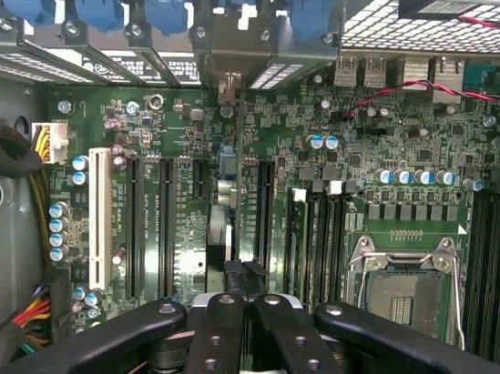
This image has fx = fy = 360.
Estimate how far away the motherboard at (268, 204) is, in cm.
23.3
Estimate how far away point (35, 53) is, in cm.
12.8
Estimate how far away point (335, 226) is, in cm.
23.0
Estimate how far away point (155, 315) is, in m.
0.096
